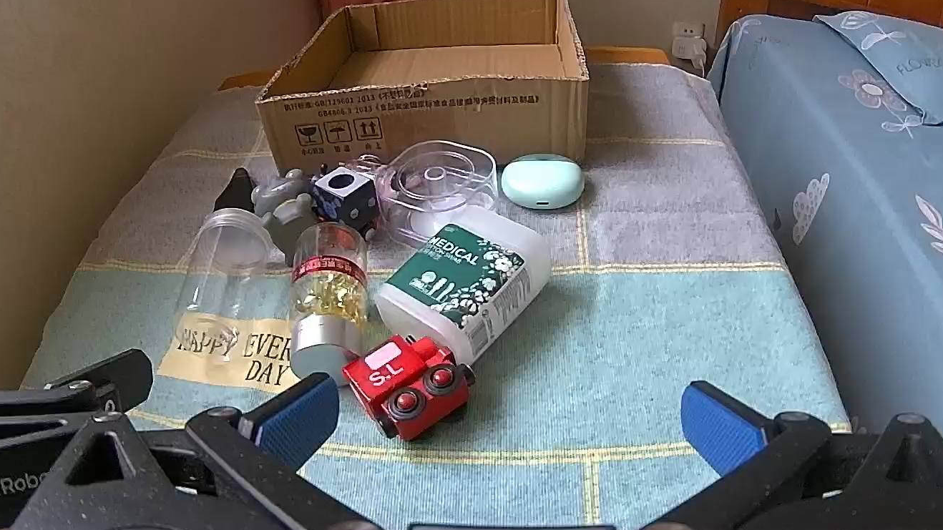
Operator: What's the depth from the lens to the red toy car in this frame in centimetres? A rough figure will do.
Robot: 25
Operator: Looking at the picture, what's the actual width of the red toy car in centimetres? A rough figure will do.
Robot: 5
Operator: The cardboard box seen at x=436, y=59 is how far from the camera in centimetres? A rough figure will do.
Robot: 56
